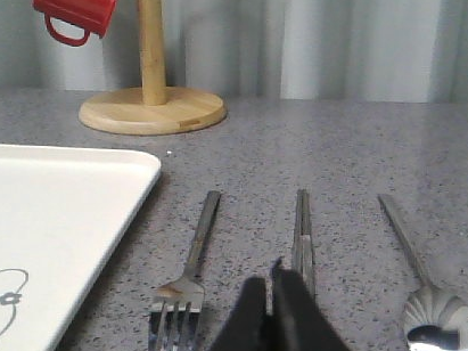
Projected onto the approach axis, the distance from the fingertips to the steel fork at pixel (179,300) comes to 12.6cm.
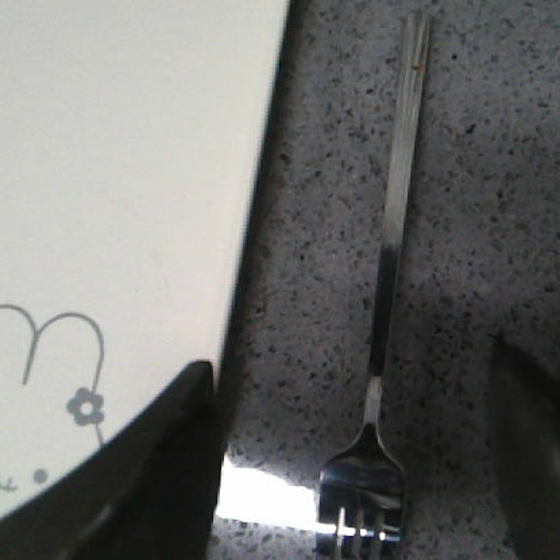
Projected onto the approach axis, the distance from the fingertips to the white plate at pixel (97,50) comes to 13.7cm.
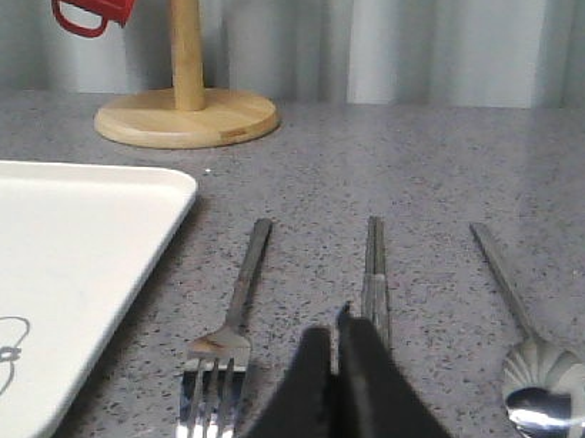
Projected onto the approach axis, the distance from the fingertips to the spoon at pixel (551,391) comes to 12.2cm.
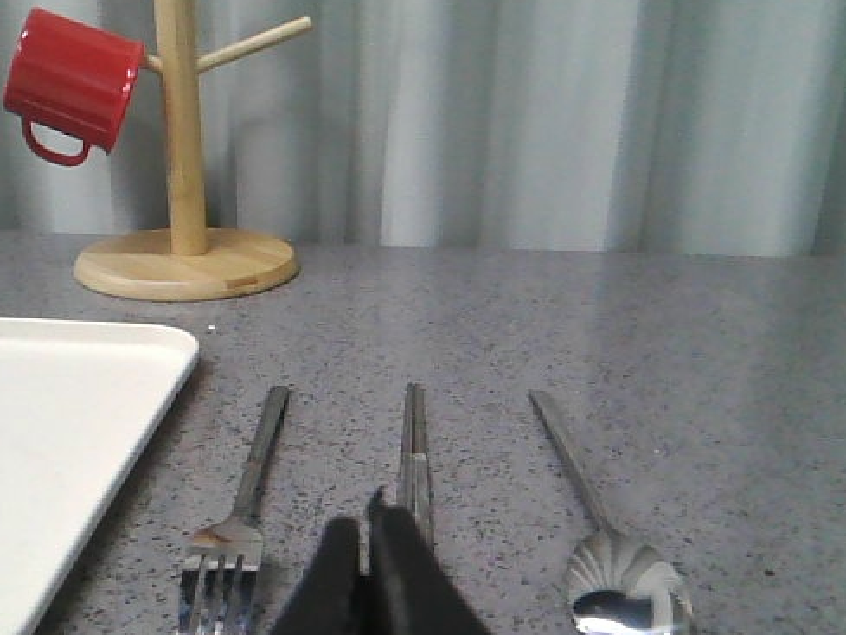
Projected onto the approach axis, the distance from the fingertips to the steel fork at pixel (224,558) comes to 12.3cm.
